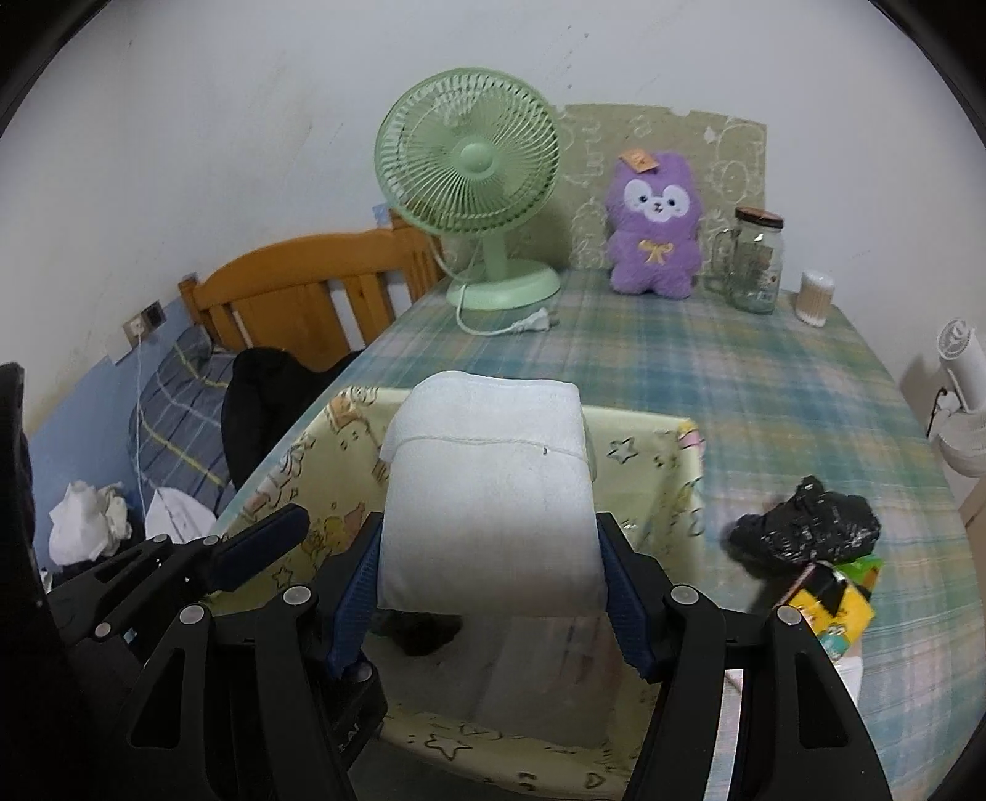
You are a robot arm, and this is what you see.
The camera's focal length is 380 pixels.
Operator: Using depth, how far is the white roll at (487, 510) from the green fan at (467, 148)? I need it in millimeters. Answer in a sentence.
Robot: The distance separating the white roll at (487, 510) and the green fan at (467, 148) is roughly 380 mm.
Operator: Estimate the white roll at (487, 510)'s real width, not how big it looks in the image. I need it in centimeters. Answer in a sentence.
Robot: From the image, the width of the white roll at (487, 510) is estimated at 6.2 cm.
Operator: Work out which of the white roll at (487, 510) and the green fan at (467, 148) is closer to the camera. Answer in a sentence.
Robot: Comparing the white roll at (487, 510) and the green fan at (467, 148), the smaller distance from the camera belongs to the white roll.
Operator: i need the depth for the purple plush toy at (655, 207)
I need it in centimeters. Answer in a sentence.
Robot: Along the camera's viewing axis, the purple plush toy at (655, 207) is 40.7 cm out.
